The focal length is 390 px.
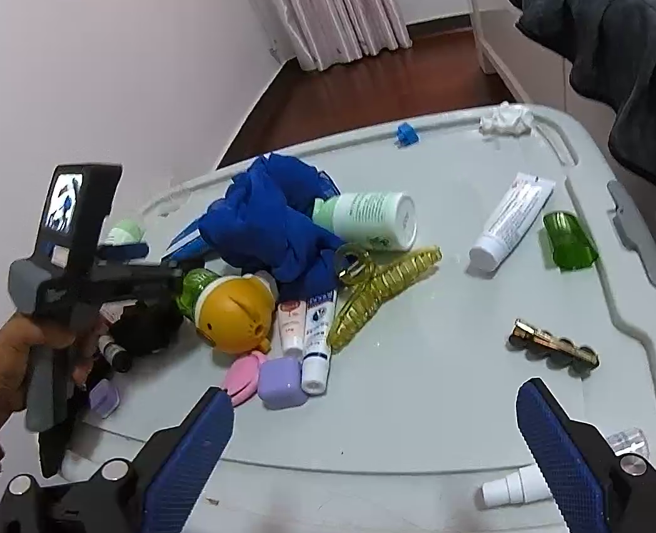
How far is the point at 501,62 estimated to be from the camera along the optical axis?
0.920 metres

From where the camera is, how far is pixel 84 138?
73.5 centimetres

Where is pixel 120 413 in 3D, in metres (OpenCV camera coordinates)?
(-0.206, 0.137, 0.316)

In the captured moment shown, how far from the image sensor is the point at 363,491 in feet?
0.645

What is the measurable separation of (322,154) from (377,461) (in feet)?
1.189

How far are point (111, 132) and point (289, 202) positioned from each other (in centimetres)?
75.2

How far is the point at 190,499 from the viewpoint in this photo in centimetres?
8.1

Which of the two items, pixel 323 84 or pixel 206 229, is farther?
pixel 323 84

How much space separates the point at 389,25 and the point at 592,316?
1.851m

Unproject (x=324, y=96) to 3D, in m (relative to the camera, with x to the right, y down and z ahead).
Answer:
(-0.032, -0.751, 1.589)

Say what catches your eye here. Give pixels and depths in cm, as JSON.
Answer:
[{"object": "blue cloth", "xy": [271, 221], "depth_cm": 27.7}, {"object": "small white bottle", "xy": [515, 486], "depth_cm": 15.1}, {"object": "yellow cap", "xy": [237, 311], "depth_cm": 27.1}, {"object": "crumpled white tissue", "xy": [506, 120], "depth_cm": 34.4}, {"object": "gold clip", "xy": [552, 343], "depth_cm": 19.6}, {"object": "green cap", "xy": [569, 240], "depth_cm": 23.1}]

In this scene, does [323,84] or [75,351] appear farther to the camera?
[323,84]

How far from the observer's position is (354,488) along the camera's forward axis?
0.655 feet

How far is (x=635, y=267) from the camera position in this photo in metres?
0.204

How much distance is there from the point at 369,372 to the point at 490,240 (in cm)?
12.4

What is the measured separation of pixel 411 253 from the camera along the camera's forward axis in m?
0.283

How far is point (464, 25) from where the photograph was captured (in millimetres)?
1620
